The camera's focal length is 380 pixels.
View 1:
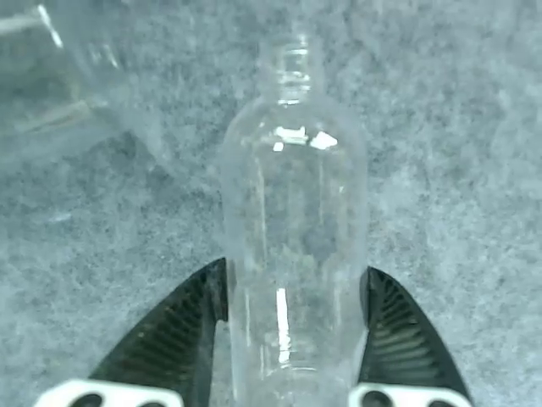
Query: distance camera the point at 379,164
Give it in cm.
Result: ~12.9 centimeters
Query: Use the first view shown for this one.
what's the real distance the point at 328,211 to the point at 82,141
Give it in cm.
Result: ~8.3 centimeters
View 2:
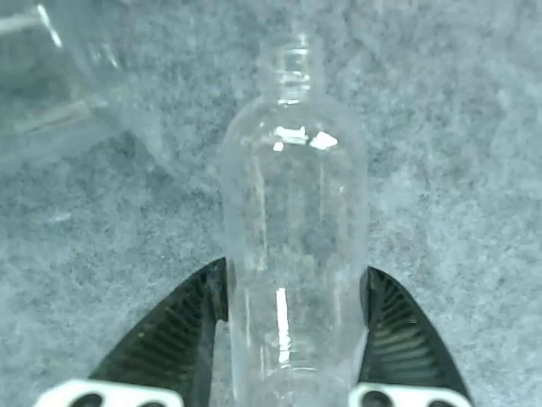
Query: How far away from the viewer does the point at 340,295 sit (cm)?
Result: ~12.7 centimeters
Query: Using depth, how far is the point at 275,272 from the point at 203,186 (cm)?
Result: ~3.8 centimeters
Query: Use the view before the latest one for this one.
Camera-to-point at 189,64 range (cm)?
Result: ~12.1 centimeters
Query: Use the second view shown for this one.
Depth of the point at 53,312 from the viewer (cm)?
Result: ~13.4 centimeters
